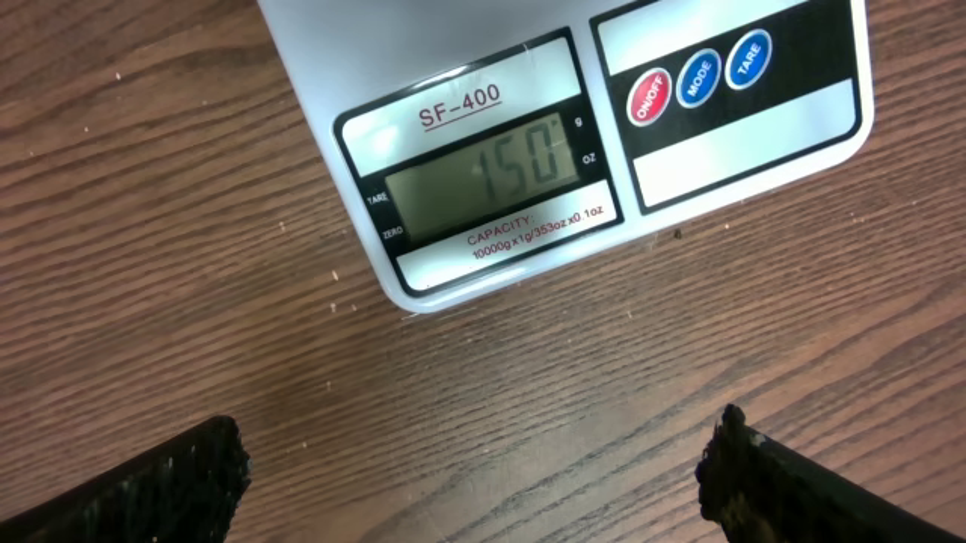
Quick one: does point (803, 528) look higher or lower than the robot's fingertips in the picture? lower
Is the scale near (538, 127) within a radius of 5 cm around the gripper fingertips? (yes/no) no
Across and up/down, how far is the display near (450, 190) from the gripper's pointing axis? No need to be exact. 1 cm to the left; 3 cm up
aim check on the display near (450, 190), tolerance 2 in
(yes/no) yes
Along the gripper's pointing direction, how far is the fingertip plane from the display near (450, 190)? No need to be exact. ~6 cm
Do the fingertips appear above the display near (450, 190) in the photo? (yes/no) no
